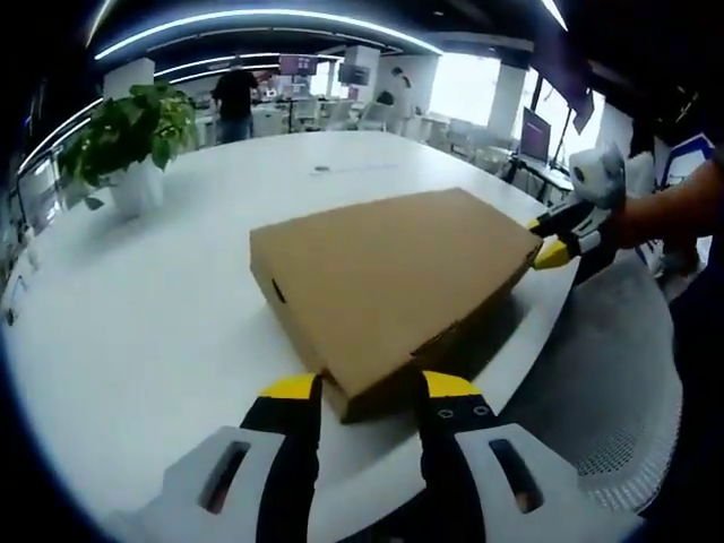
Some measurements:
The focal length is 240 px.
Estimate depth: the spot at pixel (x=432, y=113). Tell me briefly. Approximately 4.44 m.
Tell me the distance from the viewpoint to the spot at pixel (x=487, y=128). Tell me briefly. Close to 3.91 m.
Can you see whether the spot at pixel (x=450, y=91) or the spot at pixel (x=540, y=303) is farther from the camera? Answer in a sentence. My answer is the spot at pixel (x=450, y=91).
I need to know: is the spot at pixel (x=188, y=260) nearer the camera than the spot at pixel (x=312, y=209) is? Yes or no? Yes.
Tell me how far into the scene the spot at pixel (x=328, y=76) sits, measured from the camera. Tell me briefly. Looks like 4.35 m.
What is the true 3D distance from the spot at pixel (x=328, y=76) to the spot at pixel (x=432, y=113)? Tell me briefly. Roughly 2.71 m.
